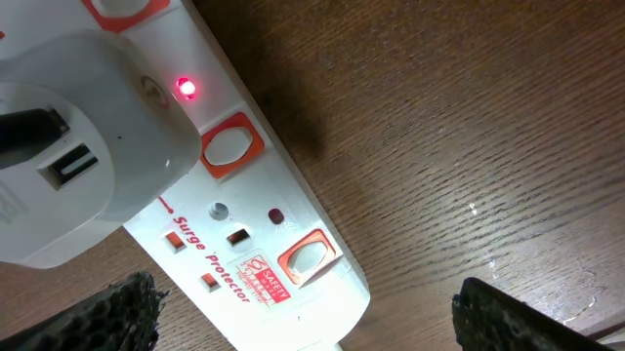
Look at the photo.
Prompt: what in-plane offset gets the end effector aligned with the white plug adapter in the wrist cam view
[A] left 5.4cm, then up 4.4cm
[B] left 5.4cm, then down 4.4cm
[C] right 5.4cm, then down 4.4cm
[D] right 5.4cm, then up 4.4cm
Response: A

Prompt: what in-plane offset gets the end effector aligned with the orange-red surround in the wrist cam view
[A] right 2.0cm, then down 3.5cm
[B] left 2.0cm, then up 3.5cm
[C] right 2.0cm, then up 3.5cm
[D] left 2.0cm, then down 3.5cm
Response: B

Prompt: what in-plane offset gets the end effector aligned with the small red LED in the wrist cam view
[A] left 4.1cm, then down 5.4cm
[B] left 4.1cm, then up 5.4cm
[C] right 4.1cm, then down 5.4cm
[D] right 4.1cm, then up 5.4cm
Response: B

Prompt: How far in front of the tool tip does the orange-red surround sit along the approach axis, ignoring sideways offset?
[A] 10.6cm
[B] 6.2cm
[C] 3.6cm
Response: C

